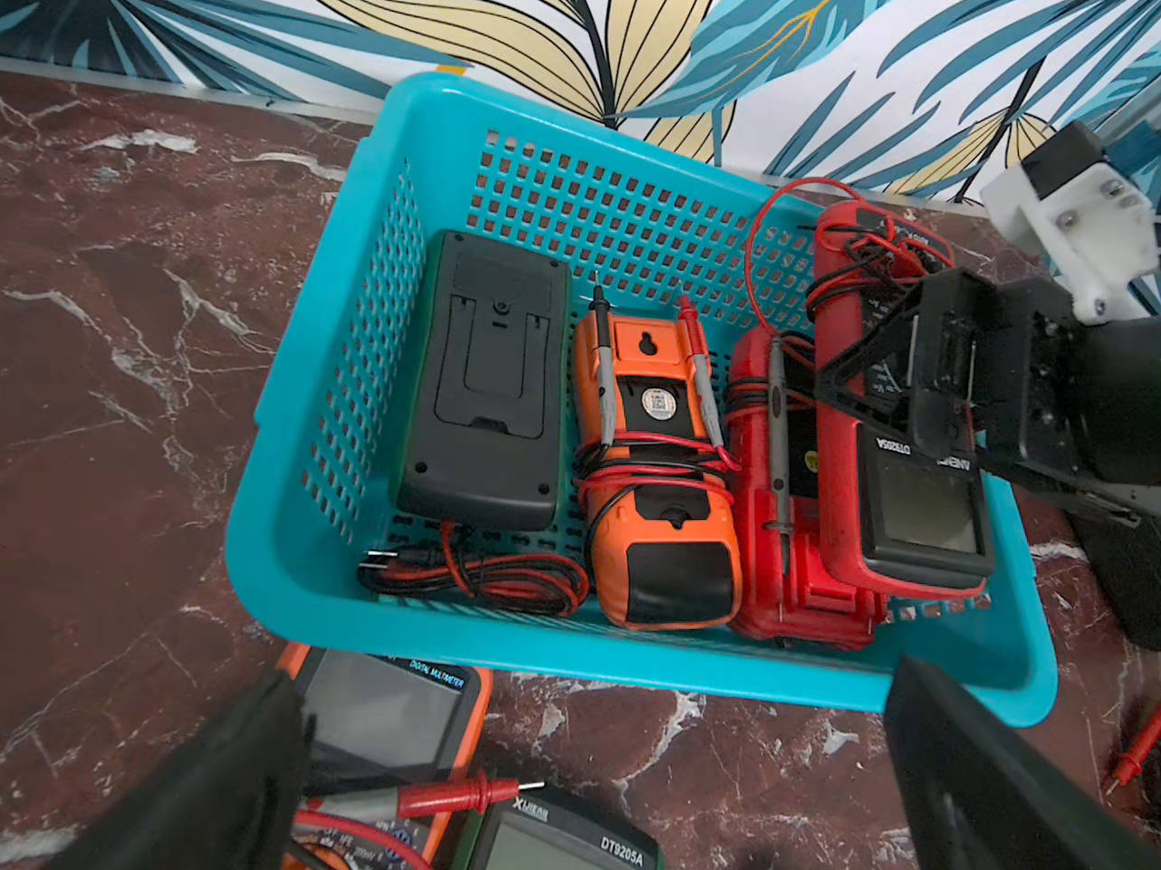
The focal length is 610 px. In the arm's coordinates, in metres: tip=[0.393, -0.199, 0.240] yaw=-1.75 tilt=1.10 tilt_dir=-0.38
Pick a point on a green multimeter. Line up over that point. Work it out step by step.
Green multimeter: pixel (542, 840)
Where the gripper would land: (419, 747)
Error right in the picture ~ 0.056 m
Error up in the picture ~ -0.029 m
Picture right, in the arm's axes = (cos(yaw), sin(yaw)) = (cos(-1.75), sin(-1.75)) = (-0.178, -0.984)
Picture up, in the arm's axes = (-sin(yaw), cos(yaw)) = (0.984, -0.178)
Move = error right * picture right + error up * picture up = 0.056 * (-0.178, -0.984) + (-0.029) * (0.984, -0.178) = (-0.039, -0.050) m
Goal = tip + move = (0.393, -0.199) + (-0.039, -0.050) = (0.354, -0.249) m
Distance to move = sqrt((-0.039)**2 + (-0.050)**2) = 0.063 m
Lined up before the move (within 0.02 m)? 0.063 >= 0.02, so no
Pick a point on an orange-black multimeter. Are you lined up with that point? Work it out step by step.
Orange-black multimeter: pixel (392, 712)
Where the gripper would land: (419, 747)
Error right in the picture ~ -0.012 m
Error up in the picture ~ 0.010 m
Picture right, in the arm's axes = (cos(yaw), sin(yaw)) = (cos(-1.75), sin(-1.75)) = (-0.178, -0.984)
Picture up, in the arm's axes = (-sin(yaw), cos(yaw)) = (0.984, -0.178)
Move = error right * picture right + error up * picture up = -0.012 * (-0.178, -0.984) + 0.010 * (0.984, -0.178) = (0.012, 0.010) m
Goal = tip + move = (0.393, -0.199) + (0.012, 0.010) = (0.405, -0.189) m
Distance to move = sqrt(0.012**2 + 0.010**2) = 0.016 m
Lined up (within 0.02 m)? 0.016 < 0.02, so yes
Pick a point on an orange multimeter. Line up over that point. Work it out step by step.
Orange multimeter: pixel (651, 459)
Where the gripper would land: (419, 747)
Error right in the picture ~ 0.098 m
Error up in the picture ~ 0.122 m
Picture right, in the arm's axes = (cos(yaw), sin(yaw)) = (cos(-1.75), sin(-1.75)) = (-0.178, -0.984)
Picture up, in the arm's axes = (-sin(yaw), cos(yaw)) = (0.984, -0.178)
Move = error right * picture right + error up * picture up = 0.098 * (-0.178, -0.984) + 0.122 * (0.984, -0.178) = (0.103, -0.118) m
Goal = tip + move = (0.393, -0.199) + (0.103, -0.118) = (0.496, -0.317) m
Distance to move = sqrt(0.103**2 + (-0.118)**2) = 0.157 m
Lined up before the move (within 0.02 m)? 0.157 >= 0.02, so no
